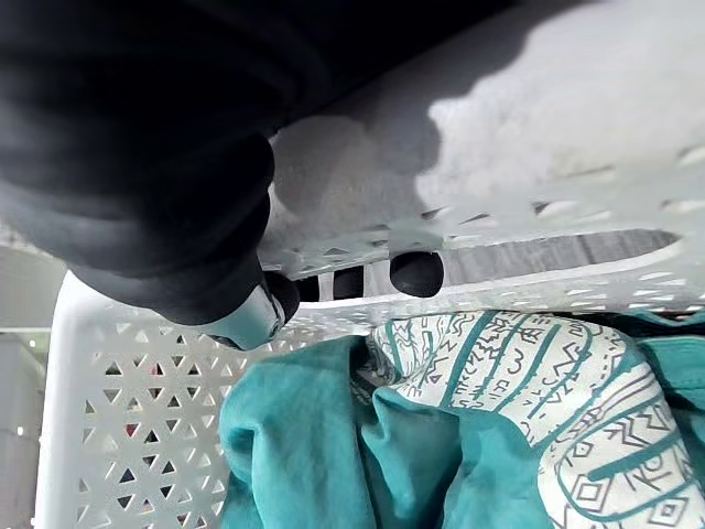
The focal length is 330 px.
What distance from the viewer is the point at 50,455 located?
0.124 meters

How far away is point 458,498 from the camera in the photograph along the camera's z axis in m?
0.145

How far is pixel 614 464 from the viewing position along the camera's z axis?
10.9 cm

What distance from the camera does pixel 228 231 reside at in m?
0.057

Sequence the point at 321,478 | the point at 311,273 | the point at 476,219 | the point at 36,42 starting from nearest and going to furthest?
the point at 36,42
the point at 476,219
the point at 311,273
the point at 321,478

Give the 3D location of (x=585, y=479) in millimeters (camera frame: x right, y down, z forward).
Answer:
(82, 69, 112)

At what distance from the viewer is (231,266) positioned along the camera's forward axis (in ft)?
0.208

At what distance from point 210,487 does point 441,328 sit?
0.457 feet

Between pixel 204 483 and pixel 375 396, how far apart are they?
3.76 inches

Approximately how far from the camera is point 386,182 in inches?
2.50

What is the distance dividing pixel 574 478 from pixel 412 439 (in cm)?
6.2

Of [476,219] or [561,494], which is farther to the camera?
[561,494]

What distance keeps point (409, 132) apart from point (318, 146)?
18 millimetres

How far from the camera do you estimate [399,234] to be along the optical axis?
7.5 centimetres

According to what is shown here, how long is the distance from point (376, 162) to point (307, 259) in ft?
0.133

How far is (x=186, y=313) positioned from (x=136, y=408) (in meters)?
0.111

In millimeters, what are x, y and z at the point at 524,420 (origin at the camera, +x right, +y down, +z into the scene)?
(74, 59, 137)

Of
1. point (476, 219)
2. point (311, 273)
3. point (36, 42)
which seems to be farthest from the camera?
point (311, 273)

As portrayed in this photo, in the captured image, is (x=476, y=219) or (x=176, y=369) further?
(x=176, y=369)

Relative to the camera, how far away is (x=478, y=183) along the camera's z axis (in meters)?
0.058

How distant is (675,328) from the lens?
13.4cm

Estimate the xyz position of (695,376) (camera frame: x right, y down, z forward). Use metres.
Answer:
(0.133, 0.038, 0.123)

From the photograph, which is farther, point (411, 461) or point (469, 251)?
point (411, 461)
